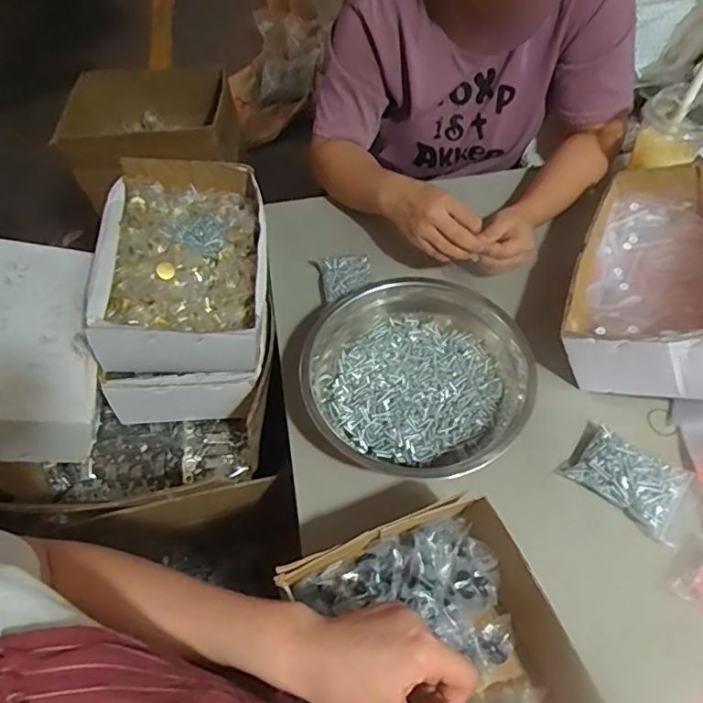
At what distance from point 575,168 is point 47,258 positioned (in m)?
0.734

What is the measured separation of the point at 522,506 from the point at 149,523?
47.8 cm

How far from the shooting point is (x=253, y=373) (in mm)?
688

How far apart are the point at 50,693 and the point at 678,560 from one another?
56.0cm

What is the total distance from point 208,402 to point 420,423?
27.8cm

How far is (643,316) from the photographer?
2.130 ft

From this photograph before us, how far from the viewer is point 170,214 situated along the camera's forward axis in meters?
0.774

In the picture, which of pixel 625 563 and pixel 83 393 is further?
pixel 83 393

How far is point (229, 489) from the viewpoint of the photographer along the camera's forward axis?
674 mm

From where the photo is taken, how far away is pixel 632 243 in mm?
710

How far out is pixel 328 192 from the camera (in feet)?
2.805

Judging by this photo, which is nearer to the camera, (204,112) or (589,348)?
(589,348)

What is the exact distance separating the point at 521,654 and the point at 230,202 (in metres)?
0.645

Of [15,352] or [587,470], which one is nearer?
[587,470]

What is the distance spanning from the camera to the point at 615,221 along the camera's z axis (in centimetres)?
72.4

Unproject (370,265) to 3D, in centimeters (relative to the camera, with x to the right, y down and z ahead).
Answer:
(2.5, -11.5, 73.9)

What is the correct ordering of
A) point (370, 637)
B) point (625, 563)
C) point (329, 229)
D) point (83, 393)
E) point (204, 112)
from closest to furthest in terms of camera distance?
1. point (370, 637)
2. point (625, 563)
3. point (83, 393)
4. point (329, 229)
5. point (204, 112)

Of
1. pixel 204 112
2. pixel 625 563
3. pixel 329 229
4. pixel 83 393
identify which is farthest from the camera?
pixel 204 112

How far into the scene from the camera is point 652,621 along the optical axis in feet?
1.720

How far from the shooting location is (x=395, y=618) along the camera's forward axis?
0.378 m

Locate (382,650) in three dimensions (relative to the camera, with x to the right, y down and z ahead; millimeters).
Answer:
(20, 195, 359)

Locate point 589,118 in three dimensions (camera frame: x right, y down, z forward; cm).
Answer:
(33.2, -32.4, 76.5)

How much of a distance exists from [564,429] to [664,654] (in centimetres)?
22.5
